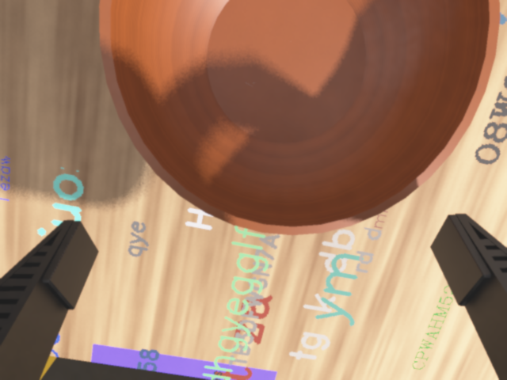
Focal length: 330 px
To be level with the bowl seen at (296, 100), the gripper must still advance 0.053 metres.
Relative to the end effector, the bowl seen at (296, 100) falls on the right.
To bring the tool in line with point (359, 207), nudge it right.
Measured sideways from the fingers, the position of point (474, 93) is 0.064 metres to the right.
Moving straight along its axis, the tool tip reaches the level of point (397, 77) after 0.052 metres.
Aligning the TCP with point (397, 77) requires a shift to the right.
